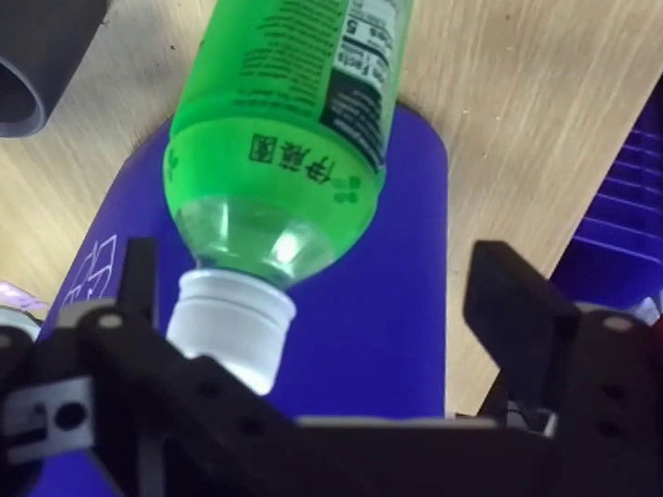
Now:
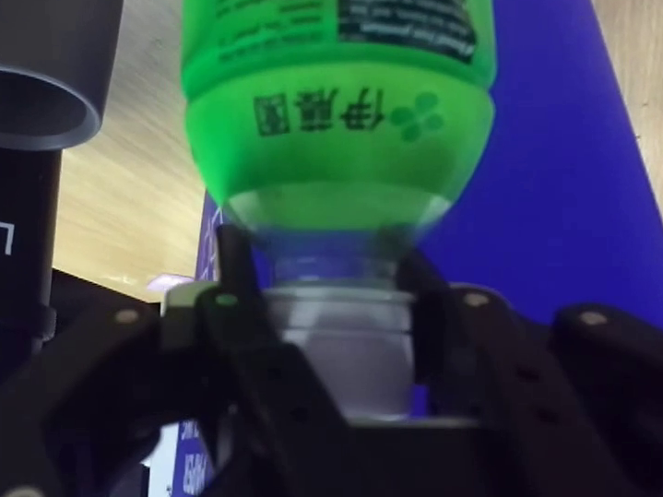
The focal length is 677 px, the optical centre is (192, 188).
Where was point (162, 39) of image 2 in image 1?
[111, 75]
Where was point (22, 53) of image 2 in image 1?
[6, 43]
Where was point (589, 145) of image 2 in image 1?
[417, 284]
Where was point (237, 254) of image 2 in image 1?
moved
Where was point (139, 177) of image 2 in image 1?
[27, 183]
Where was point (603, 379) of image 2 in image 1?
on the gripper
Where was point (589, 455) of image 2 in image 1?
on the gripper
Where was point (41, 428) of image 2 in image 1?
on the gripper
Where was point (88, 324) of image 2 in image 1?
on the gripper
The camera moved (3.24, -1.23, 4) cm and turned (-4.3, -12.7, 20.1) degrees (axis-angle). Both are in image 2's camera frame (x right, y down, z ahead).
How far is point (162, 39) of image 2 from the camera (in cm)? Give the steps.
Same point in image 1: (111, 75)
Lens distortion: small
Corrected for the turn = (111, 75) rotated by (4.3, 12.7, -20.1) degrees = (215, 33)
Shift in x = 215 − 162 = 53 px
Pixels from centre = 215 − 192 = 23 px
Depth = (focal length × move right − pixels from centre × move ahead) ÷ shift = (677 × 3.24 − 23 × 4) ÷ 53 = (2193.48 − 92) ÷ 53 = 2101.48 ÷ 53 = 39.7 cm
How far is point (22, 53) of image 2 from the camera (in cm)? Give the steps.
Same point in image 1: (6, 43)
Lens distortion: small
Corrected for the turn = (6, 43) rotated by (4.3, 12.7, -20.1) degrees = (110, 43)
Shift in x = 110 − 22 = 88 px
Pixels from centre = 110 − 192 = -82 px
Depth = (focal length × move right − pixels from centre × move ahead) ÷ shift = (677 × 3.24 − (-82) × 4) ÷ 88 = (2193.48 − (-328)) ÷ 88 = 2521.48 ÷ 88 = 28.7 cm
